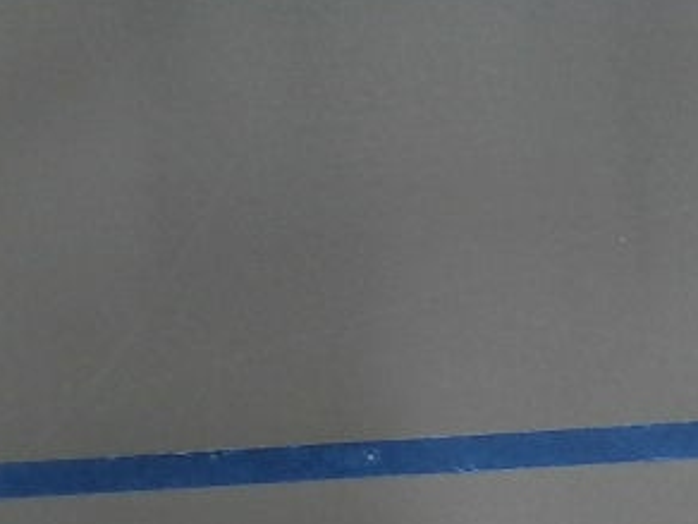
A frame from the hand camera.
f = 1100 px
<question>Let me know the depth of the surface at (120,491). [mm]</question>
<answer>305</answer>
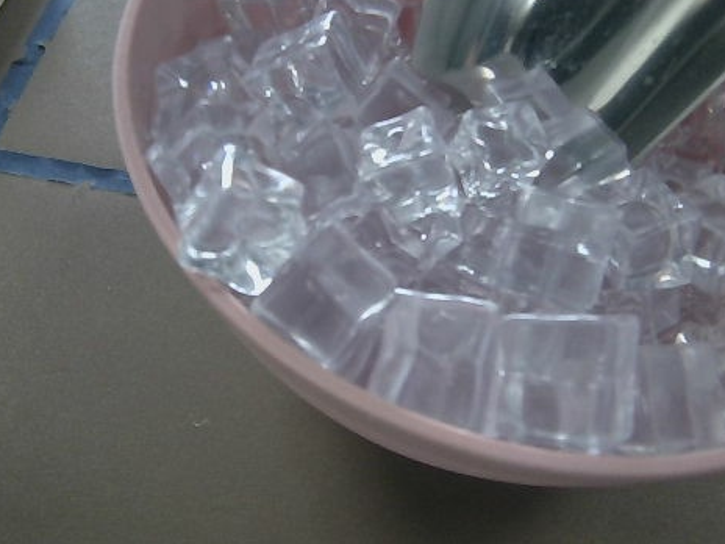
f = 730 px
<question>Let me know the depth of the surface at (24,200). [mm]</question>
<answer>257</answer>
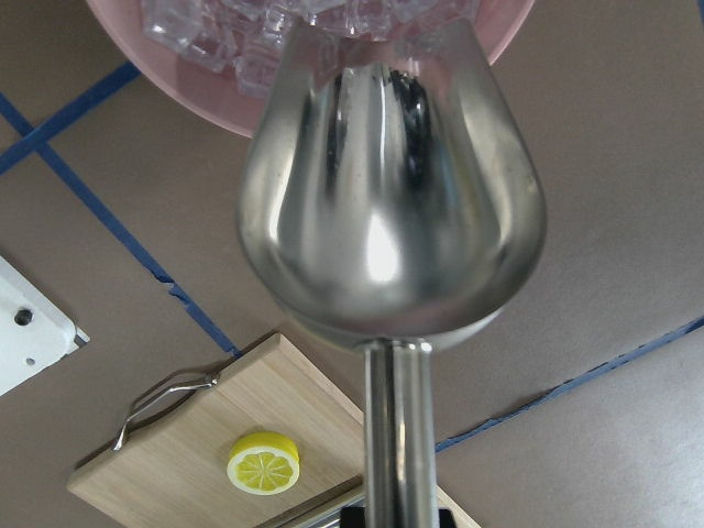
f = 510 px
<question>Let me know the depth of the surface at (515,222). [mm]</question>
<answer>133</answer>
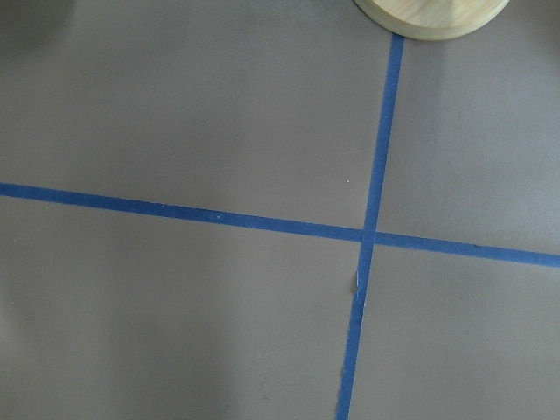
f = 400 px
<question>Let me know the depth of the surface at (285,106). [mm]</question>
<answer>312</answer>
